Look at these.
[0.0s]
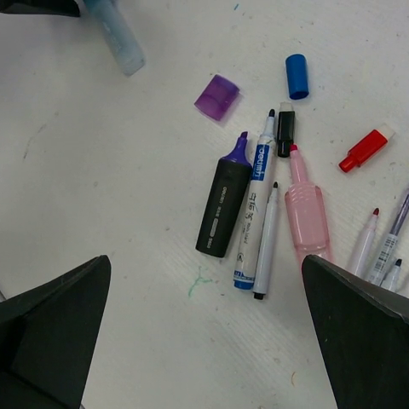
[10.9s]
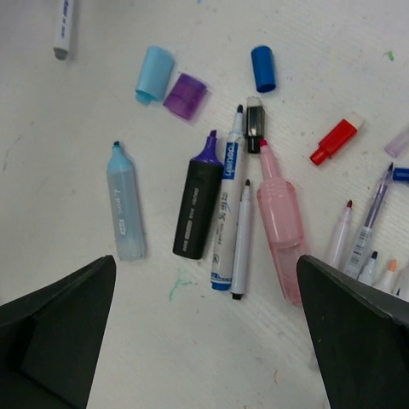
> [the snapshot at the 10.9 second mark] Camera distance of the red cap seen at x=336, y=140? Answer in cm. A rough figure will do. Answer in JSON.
{"value_cm": 22}
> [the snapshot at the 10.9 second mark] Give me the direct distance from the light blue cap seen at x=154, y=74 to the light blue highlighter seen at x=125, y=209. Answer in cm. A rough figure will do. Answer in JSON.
{"value_cm": 11}
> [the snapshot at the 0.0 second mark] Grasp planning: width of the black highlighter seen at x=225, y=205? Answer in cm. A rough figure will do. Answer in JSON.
{"value_cm": 3}
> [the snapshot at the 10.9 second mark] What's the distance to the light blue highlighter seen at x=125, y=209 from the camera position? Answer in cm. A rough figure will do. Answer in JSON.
{"value_cm": 27}
